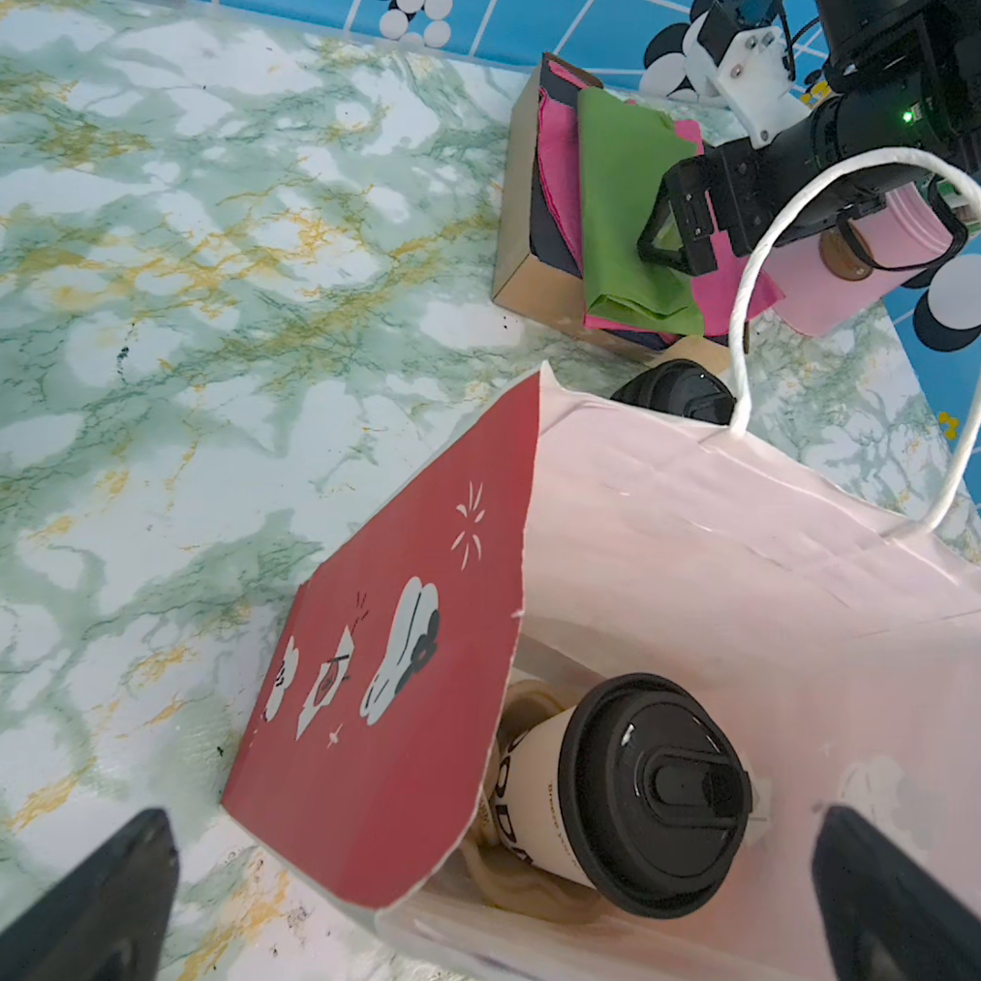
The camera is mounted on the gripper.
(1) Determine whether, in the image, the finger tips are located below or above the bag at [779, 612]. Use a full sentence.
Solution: The finger tips appear below the bag at [779, 612] in the image.
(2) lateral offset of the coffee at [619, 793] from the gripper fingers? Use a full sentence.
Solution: To line the gripper up with the coffee at [619, 793], it needs to move 0.053m to the right.
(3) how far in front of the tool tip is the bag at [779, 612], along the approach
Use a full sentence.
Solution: Along where the gripper points, the separation between its tips and the bag at [779, 612] is 0.152m.
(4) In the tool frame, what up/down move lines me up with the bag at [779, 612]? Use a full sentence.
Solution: The gripper's vertical error to the bag at [779, 612], expressed in its own frame, is 0.082m down.
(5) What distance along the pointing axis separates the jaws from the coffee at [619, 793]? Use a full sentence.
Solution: Moving straight along its axis, the tool tip reaches the level of the coffee at [619, 793] after 0.114m.
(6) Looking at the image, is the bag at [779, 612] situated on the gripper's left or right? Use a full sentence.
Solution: From the hand's current position, the bag at [779, 612] is to the right.
